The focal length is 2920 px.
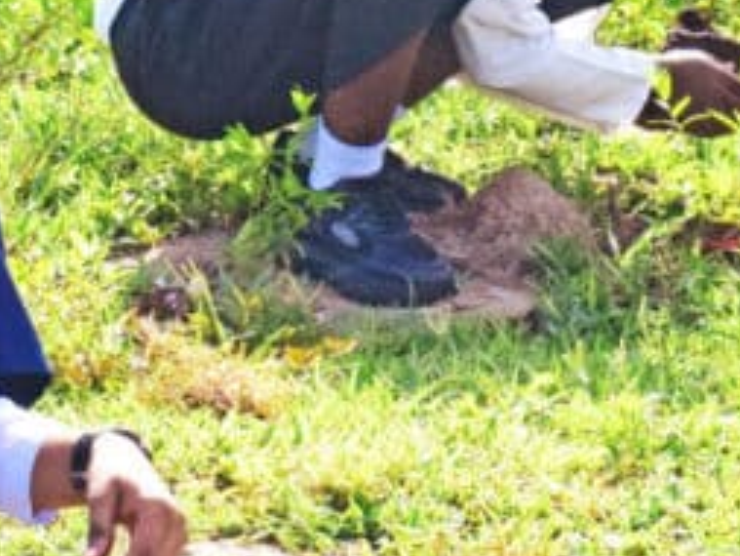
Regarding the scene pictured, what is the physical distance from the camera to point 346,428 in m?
3.92

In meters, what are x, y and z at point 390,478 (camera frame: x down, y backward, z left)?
(0.26, -3.79, -0.03)

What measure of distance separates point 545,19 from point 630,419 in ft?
3.04

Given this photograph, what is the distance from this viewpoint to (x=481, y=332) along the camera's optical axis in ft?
14.2

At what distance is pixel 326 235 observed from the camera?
445 cm

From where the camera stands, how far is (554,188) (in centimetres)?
477

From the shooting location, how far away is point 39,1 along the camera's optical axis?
5022mm

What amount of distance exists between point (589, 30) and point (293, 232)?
0.69 meters

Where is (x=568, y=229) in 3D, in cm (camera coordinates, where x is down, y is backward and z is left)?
(-8, -464, -32)

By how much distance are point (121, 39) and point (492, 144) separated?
75 centimetres

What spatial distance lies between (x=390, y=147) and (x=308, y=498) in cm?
118

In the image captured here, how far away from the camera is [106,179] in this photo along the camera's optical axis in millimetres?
4740

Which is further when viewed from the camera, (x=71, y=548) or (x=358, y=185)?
(x=358, y=185)

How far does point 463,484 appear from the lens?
12.4 feet

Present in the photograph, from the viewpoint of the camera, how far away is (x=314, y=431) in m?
3.90

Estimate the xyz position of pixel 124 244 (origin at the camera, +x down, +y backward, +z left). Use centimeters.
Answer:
(-5, -461, 39)

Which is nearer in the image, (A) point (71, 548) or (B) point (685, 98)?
(A) point (71, 548)

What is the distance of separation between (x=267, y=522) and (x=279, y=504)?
42 millimetres

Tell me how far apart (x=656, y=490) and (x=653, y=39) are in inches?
59.6

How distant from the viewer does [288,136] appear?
4.65 metres
